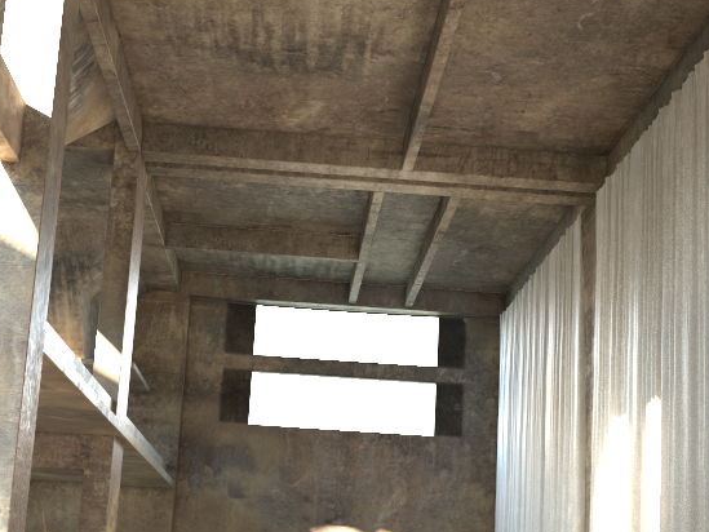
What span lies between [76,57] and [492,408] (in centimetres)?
1524

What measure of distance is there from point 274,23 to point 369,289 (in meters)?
13.1

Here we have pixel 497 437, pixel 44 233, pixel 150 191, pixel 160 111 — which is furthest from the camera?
pixel 497 437

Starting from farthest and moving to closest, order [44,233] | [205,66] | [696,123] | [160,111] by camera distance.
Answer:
1. [160,111]
2. [205,66]
3. [696,123]
4. [44,233]

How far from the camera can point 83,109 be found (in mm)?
18599

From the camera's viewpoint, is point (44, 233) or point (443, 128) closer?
point (44, 233)

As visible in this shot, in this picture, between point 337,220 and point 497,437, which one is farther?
point 497,437

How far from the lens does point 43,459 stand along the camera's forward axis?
18.3m

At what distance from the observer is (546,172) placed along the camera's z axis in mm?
20270

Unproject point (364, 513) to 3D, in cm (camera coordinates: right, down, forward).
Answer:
(26, 612, 2766)

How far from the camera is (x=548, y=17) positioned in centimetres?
1602

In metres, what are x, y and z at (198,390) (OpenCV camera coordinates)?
(-3.92, 3.13, 28.28)

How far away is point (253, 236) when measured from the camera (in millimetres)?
25254

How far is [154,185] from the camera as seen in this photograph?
22821mm

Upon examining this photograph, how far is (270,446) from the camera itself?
28.0 m

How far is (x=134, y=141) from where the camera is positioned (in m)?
19.5

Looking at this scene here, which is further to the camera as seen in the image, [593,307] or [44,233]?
[593,307]

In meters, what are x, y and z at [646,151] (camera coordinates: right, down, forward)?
(4.40, -1.69, 17.55)

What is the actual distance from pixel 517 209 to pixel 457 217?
1.30m

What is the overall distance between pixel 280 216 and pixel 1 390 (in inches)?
529

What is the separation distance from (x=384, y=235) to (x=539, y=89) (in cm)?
776

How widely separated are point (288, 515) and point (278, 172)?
34.1ft

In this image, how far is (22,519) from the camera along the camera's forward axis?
11.5 meters
